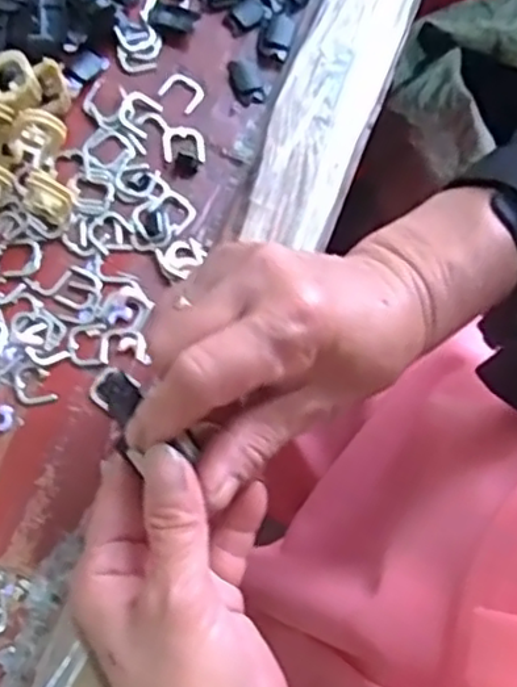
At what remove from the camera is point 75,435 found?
12.44 inches

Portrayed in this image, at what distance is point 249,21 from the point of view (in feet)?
1.30

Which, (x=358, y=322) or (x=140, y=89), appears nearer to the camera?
(x=358, y=322)

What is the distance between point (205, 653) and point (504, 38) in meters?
0.58

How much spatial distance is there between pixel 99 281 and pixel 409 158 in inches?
13.95

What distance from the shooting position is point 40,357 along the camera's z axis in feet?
1.05

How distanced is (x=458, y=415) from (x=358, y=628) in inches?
4.48

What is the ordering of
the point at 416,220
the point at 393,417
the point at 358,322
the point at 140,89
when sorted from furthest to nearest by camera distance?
the point at 393,417 → the point at 140,89 → the point at 416,220 → the point at 358,322

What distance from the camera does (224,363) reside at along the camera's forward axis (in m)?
0.23

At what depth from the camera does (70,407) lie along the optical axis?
31.9 cm

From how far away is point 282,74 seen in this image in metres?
0.39

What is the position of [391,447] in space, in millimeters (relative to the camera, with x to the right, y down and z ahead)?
(66, 55, 402)

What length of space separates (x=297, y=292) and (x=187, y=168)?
0.493ft

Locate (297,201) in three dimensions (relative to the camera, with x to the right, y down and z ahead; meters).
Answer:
(0.015, -0.062, 0.356)

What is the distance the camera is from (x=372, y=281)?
27.4 cm

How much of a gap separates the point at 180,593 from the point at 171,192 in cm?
19.9

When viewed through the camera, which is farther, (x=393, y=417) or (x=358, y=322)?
(x=393, y=417)

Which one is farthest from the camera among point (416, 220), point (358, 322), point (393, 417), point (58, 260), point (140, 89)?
point (393, 417)

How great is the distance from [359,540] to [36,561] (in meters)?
0.15

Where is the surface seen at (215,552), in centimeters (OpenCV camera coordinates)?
(-1.6, 7.9, 27.8)

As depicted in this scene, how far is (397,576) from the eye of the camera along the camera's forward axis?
31.5cm

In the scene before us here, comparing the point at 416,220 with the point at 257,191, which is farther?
the point at 257,191

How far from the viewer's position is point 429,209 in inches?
12.14
